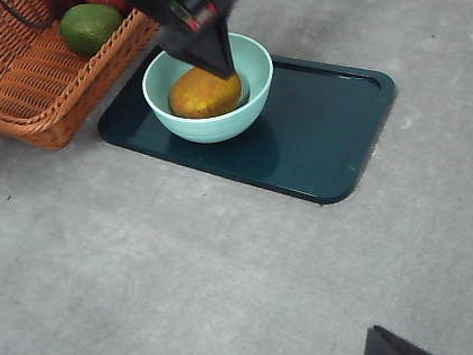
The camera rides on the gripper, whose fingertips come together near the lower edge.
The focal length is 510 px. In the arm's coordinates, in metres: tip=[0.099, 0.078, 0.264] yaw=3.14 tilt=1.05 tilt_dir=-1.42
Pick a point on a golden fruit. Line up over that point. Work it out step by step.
Golden fruit: at (206, 92)
Spot straight below the gripper: below the picture
Gap right in the picture ≈ -0.021 m
Gap up in the picture ≈ 0.323 m
Picture right, in the arm's axes = (cos(yaw), sin(yaw)) = (cos(3.14), sin(3.14)) = (-1.000, 0.002)
Picture up, in the arm's axes = (-sin(yaw), cos(yaw)) = (-0.002, -1.000)
Move = gap right · picture right + gap up · picture up = -0.021 · (-1.000, 0.002) + 0.323 · (-0.002, -1.000) = (0.020, -0.323) m
New position = tip + move = (0.099, 0.078) + (0.020, -0.323) = (0.119, -0.245) m
Length of the move = √(0.020² + (-0.323)²) = 0.324 m
Lined up before moving (within 0.02 m)? 0.324 ≥ 0.02, so no
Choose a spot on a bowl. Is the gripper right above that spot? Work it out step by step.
Bowl: at (243, 120)
Spot straight below the gripper: below the picture
Gap right in the picture ≈ 0.010 m
Gap up in the picture ≈ 0.294 m
Picture right, in the arm's axes = (cos(yaw), sin(yaw)) = (cos(3.14), sin(3.14)) = (-1.000, 0.002)
Picture up, in the arm's axes = (-sin(yaw), cos(yaw)) = (-0.002, -1.000)
Move = gap right · picture right + gap up · picture up = 0.010 · (-1.000, 0.002) + 0.294 · (-0.002, -1.000) = (-0.011, -0.294) m
New position = tip + move = (0.099, 0.078) + (-0.011, -0.294) = (0.088, -0.216) m
Length of the move = √((-0.011)² + (-0.294)²) = 0.294 m
Lined up (within 0.02 m)? 0.294 ≥ 0.02, so no
